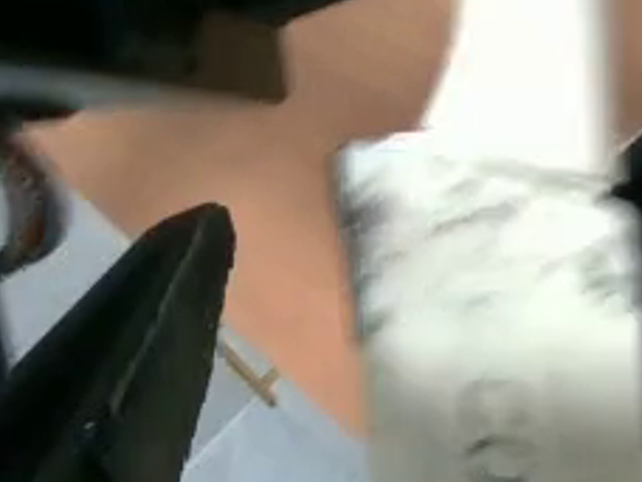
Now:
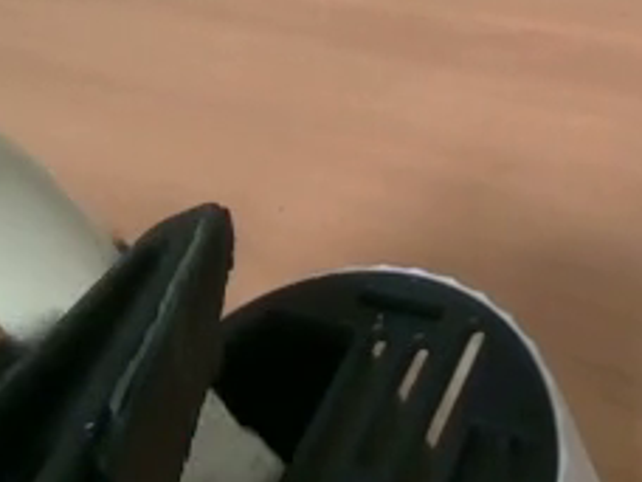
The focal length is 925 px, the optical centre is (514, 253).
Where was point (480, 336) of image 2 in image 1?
out of view
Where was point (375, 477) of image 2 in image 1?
out of view
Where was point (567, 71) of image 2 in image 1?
out of view
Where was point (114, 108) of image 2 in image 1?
out of view
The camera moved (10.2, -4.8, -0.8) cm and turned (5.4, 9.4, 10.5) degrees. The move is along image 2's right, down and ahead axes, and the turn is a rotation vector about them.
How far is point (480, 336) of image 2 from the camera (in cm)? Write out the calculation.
Same point in image 1: out of view, so can't triangulate
Estimated depth ≈ 28.3 cm
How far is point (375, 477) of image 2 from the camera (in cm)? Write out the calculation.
Same point in image 1: out of view, so can't triangulate
Estimated depth ≈ 26.0 cm
